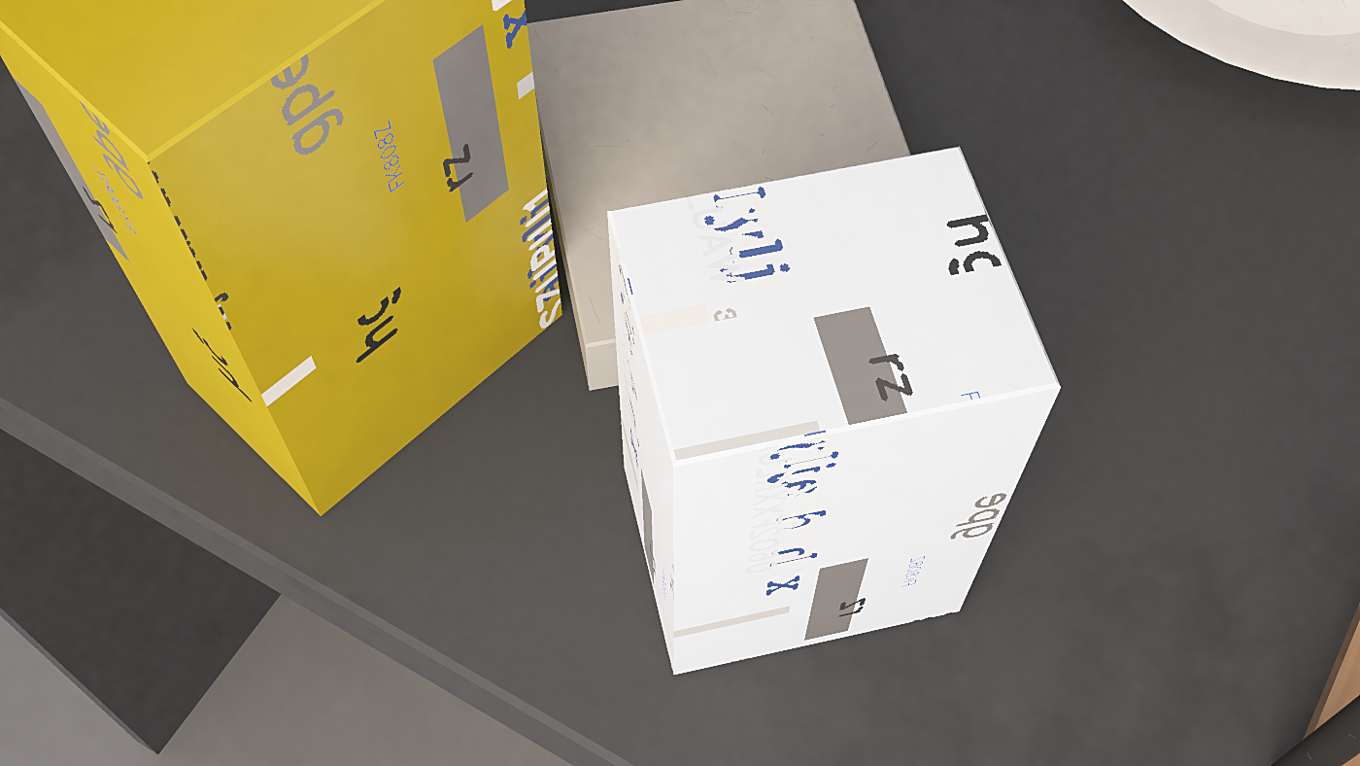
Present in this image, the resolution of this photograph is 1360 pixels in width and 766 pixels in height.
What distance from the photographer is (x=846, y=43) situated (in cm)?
46.1

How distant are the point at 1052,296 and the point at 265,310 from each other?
237mm

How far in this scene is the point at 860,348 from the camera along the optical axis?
0.956ft

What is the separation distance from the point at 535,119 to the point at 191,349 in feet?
0.356

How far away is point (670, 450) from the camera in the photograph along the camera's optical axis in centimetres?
28.0

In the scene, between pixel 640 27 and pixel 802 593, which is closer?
pixel 802 593

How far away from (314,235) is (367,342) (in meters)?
0.049

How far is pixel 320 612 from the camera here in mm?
416

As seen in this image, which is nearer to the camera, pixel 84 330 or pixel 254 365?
pixel 254 365

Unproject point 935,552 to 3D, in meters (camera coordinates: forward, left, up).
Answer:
(0.349, -0.061, -0.041)

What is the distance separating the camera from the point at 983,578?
0.396m

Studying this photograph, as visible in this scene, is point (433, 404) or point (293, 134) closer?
point (293, 134)

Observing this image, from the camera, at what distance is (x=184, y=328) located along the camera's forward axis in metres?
0.365

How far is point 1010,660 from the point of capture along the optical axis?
385 mm

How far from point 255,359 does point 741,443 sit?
0.406ft

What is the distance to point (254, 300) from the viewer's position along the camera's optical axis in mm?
321

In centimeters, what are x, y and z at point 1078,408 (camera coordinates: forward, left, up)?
(42.3, -11.6, -0.7)
